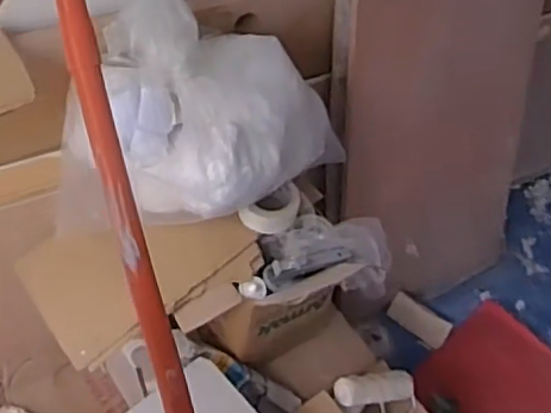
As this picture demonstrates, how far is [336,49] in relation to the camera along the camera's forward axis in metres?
1.649

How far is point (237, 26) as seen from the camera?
1496mm

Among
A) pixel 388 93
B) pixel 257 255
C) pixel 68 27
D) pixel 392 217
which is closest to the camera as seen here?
pixel 68 27

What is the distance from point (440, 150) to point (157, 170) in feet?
3.117

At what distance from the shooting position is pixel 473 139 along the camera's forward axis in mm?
1983

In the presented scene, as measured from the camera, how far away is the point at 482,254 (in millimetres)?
2189

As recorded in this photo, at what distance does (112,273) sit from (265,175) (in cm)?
36.6

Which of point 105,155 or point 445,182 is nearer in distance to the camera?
point 105,155

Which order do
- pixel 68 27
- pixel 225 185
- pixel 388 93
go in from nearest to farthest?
1. pixel 68 27
2. pixel 225 185
3. pixel 388 93

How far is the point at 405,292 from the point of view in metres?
2.073

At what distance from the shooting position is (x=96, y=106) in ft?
1.555

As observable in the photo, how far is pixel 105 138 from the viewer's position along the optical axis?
47.6 centimetres

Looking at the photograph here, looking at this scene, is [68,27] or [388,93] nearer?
[68,27]

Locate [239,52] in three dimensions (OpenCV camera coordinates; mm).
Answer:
(-68, -284, 1305)

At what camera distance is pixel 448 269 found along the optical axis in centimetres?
210.8

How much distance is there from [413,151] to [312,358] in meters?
0.592

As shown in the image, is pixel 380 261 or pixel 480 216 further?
pixel 480 216

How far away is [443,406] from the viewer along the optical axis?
6.198ft

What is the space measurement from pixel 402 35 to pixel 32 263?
3.206ft

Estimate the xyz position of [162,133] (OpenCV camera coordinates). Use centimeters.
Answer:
(-20.5, -13.1, 126.7)

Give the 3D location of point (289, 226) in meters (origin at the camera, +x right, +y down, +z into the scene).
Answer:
(0.022, 0.037, 1.429)

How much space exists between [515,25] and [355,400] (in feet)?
3.273

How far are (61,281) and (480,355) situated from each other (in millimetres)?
1185
